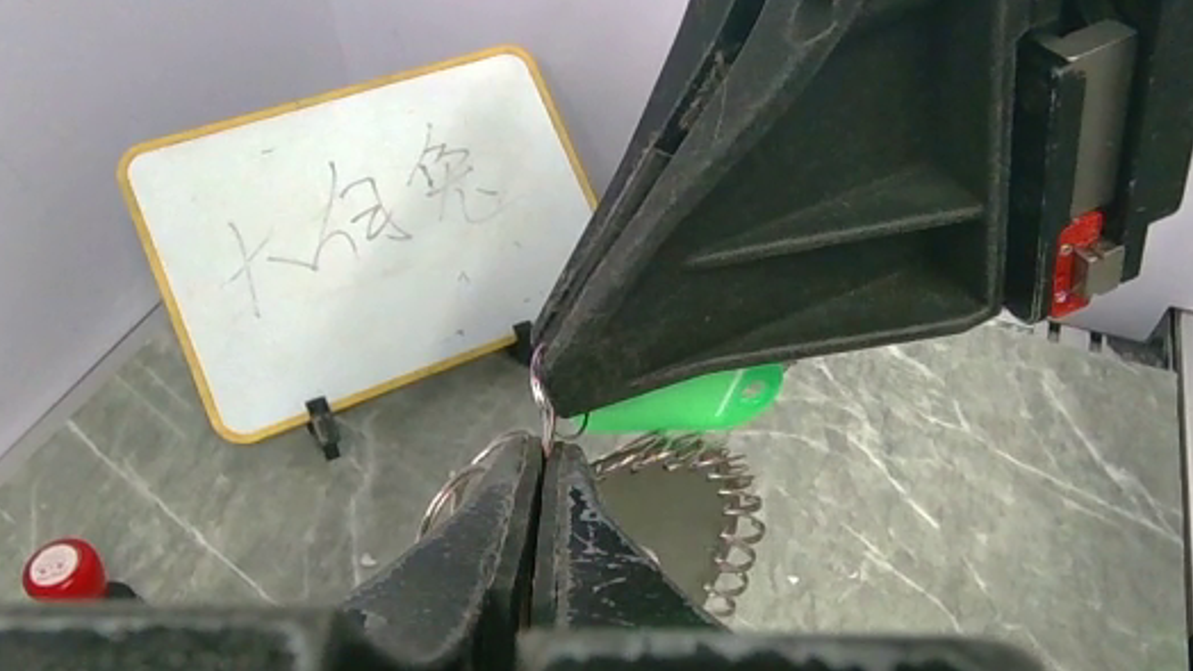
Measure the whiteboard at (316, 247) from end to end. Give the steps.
Actual size ≈ 29.8 cm
Edges: (167, 304), (572, 152)
Size in pixels = √((572 - 167)² + (304 - 152)²) = 433 px
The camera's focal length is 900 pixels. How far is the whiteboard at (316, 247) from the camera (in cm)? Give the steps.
Depth = focal length × actual size / size in pixels = 900 × 29.8 / 433 = 61.9 cm
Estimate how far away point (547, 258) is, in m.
0.639
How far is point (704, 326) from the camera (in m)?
0.159
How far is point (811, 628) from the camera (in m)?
0.498
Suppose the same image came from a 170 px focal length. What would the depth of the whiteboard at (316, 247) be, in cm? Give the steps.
Depth = focal length × actual size / size in pixels = 170 × 29.8 / 433 = 11.7 cm
